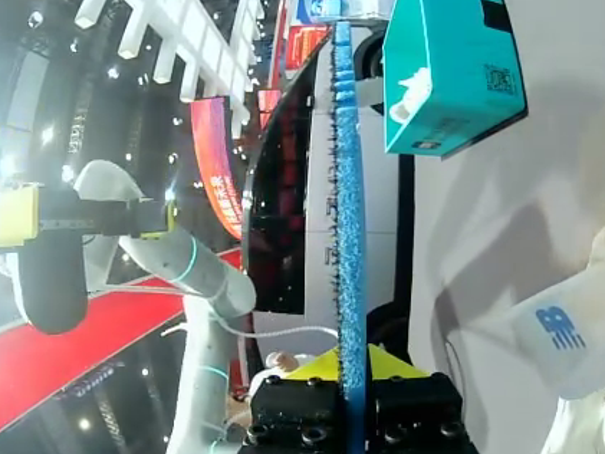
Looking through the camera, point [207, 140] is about 5.86 m away.
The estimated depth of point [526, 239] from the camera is 0.32 m.
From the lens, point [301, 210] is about 2.71 m away.
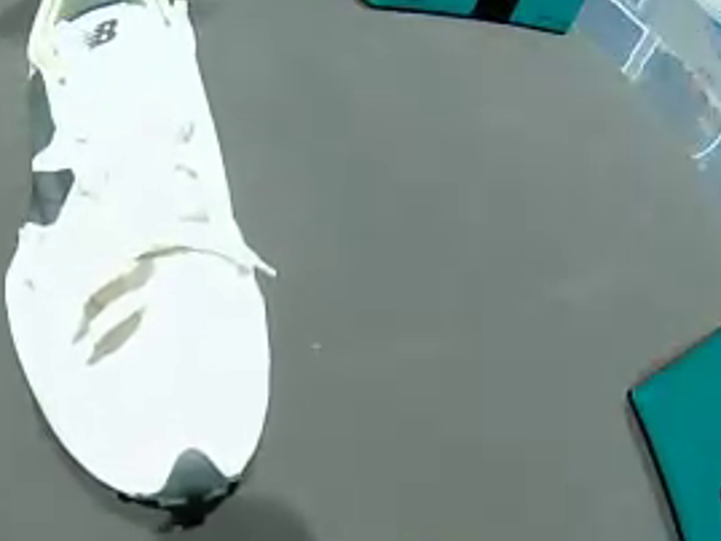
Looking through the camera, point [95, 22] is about 0.24 m away.
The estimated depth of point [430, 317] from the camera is 0.31 m.
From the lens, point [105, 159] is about 0.20 m away.
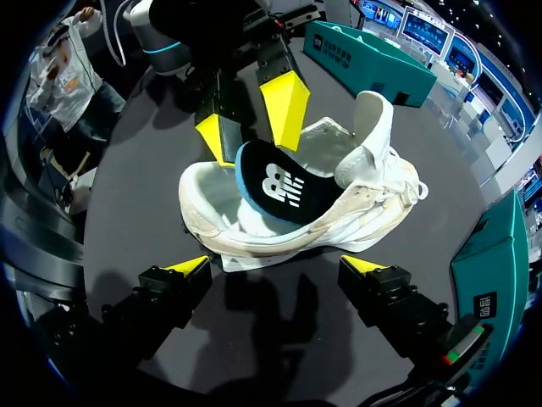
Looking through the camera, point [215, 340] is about 0.15 m away.
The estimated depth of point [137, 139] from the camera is 0.28 m.
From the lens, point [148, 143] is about 0.27 m away.
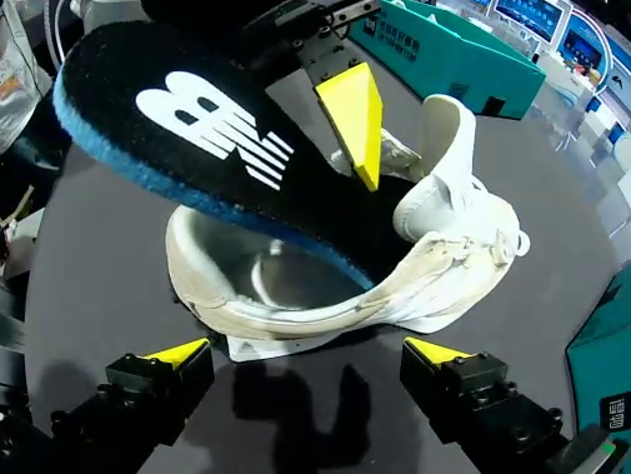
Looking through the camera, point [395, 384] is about 0.18 m away.
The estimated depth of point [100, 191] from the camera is 0.25 m.
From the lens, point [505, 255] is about 0.17 m away.
